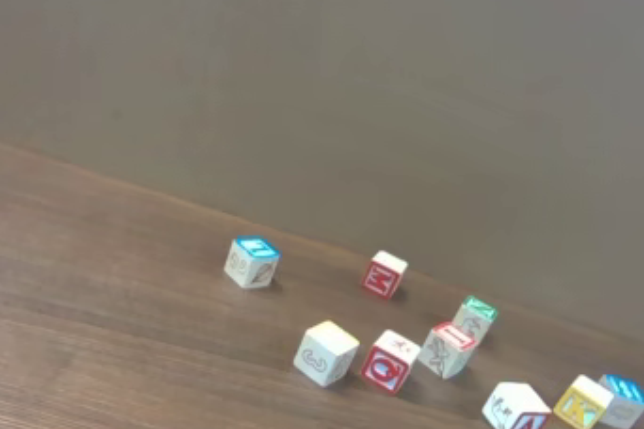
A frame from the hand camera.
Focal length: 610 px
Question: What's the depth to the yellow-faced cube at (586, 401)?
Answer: Approximately 47.5 centimeters.

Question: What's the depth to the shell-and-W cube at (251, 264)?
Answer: Approximately 49.4 centimeters.

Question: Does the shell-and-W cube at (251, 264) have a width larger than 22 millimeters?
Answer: yes

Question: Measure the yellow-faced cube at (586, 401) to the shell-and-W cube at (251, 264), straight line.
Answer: ~28.5 centimeters

